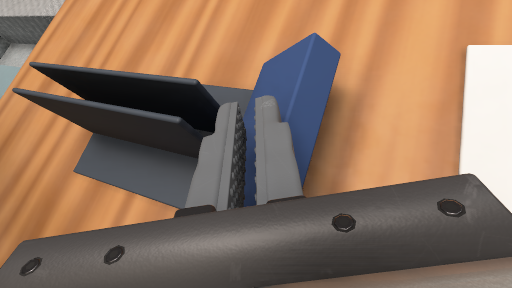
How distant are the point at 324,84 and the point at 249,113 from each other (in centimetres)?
5.7

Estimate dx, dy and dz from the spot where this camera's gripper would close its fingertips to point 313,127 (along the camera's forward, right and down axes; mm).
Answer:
(16, 36, 5)

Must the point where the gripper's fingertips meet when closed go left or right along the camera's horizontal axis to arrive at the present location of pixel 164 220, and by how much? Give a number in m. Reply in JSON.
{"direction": "left", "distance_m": 0.019}

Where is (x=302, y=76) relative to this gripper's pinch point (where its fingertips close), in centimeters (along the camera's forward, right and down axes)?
(1.5, 3.0, -2.4)

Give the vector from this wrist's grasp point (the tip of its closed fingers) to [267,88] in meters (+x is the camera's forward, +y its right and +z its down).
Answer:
(0.045, 0.011, -0.023)

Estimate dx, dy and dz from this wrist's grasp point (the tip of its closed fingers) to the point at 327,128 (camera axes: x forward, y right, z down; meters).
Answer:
(0.057, 0.055, 0.004)

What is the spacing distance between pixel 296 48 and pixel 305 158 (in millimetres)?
74

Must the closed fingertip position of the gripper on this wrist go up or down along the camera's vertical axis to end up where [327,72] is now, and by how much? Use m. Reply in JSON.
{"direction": "up", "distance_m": 0.029}

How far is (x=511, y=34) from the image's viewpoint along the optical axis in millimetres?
192

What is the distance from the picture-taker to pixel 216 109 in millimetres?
184

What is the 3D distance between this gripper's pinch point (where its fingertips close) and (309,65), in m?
0.050

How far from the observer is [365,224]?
57 mm

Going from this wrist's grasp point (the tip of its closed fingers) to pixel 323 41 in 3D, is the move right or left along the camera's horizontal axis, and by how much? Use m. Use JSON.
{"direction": "right", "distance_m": 0.045}

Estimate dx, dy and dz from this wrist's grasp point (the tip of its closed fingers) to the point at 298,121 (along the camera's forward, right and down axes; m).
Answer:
(0.010, 0.027, 0.002)

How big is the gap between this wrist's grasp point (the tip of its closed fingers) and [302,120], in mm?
32

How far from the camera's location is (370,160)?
0.190 metres

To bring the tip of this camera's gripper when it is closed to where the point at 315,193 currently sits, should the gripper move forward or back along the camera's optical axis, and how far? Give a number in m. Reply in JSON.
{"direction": "forward", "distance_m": 0.041}

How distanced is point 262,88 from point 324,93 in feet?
0.159

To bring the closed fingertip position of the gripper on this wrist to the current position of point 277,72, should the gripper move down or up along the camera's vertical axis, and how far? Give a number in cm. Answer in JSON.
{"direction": "up", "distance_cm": 3.4}

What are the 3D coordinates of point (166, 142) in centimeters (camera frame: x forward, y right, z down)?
(20.9, -6.5, -0.1)
